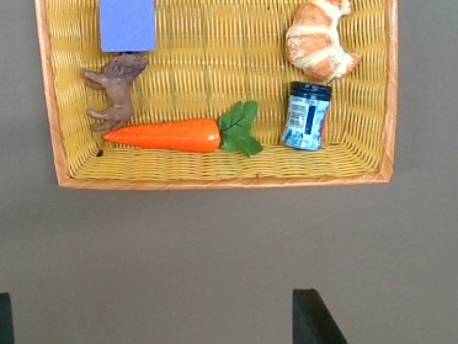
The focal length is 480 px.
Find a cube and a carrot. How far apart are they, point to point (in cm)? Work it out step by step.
Cube: pixel (127, 16), depth ≈ 52.9 cm
Carrot: pixel (196, 135), depth ≈ 58.1 cm
Difference across the image ≈ 15.3 cm
Depth difference = 58.1 − 52.9 = 5.2 cm
Distance = √(difference across the image² + depth difference²) = √(15.3² + 5.2²) = 16.2 cm
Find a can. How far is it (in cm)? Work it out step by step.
Location: (310, 98)
Opposite edges: (301, 148), (312, 83)
Size in pixels = √((312 − 301)² + (148 − 83)²) = 66 px
Physical size ≈ 7.8 cm
Depth = focal length × physical size / size in pixels = 480 × 7.8 / 66 = 56.7 cm
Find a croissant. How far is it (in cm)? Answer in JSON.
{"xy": [313, 51], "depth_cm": 55.2}
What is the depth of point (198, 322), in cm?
65.0
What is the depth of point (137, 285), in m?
0.64
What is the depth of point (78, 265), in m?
0.64
